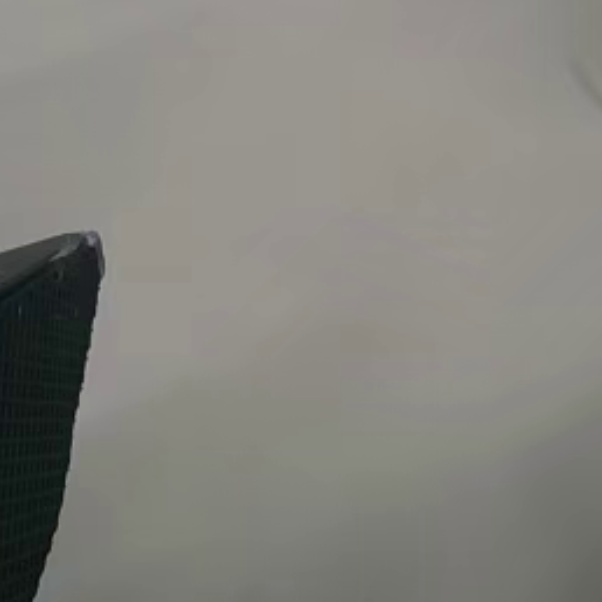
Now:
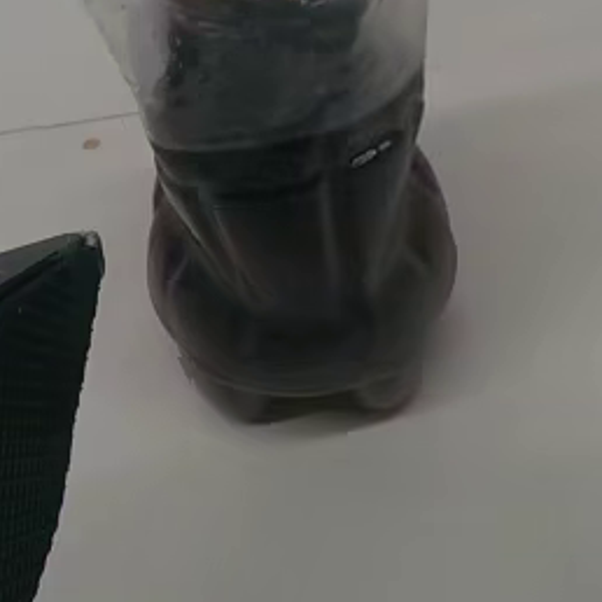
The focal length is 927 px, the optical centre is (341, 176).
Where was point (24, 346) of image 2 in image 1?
on the gripper
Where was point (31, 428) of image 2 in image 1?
on the gripper
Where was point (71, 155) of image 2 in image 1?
out of view
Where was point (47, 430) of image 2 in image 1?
on the gripper
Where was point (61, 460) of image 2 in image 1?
on the gripper
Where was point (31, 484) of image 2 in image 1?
on the gripper
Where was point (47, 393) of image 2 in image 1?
on the gripper
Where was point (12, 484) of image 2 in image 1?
on the gripper
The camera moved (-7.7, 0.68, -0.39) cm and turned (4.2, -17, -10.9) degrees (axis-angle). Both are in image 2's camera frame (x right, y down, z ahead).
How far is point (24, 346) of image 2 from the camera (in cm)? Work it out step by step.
In image 1: it moves with the camera, so can't triangulate
Depth ≈ 7.9 cm
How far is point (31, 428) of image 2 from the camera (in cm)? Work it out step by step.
In image 1: it moves with the camera, so can't triangulate
Depth ≈ 7.9 cm
